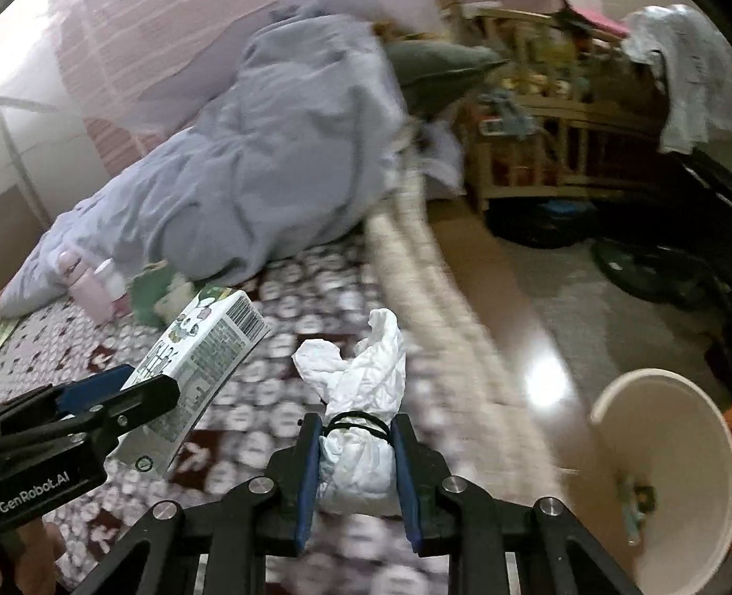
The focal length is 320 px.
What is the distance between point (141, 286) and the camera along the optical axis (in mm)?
324

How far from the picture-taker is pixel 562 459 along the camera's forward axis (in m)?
0.156

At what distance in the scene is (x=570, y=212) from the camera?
91.7 cm

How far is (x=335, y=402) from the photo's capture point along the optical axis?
0.379 feet

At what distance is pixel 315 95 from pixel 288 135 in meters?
0.052

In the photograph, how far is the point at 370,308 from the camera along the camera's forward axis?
0.904ft

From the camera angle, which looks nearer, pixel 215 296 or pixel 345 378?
pixel 345 378

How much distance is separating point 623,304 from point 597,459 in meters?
0.923

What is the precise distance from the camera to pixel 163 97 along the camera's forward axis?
402mm

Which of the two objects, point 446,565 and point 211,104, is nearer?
point 446,565

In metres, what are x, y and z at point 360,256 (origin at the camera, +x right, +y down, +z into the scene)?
(-0.006, -0.044, 0.340)

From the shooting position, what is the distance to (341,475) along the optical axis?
0.090m

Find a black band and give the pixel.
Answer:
[357,415]

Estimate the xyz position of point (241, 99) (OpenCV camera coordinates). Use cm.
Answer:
(-14.6, -25.0, 32.0)

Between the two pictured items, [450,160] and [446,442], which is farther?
[450,160]

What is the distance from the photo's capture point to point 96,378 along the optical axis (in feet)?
0.445

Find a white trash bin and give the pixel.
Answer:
[670, 494]

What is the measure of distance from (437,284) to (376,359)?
5.83 inches
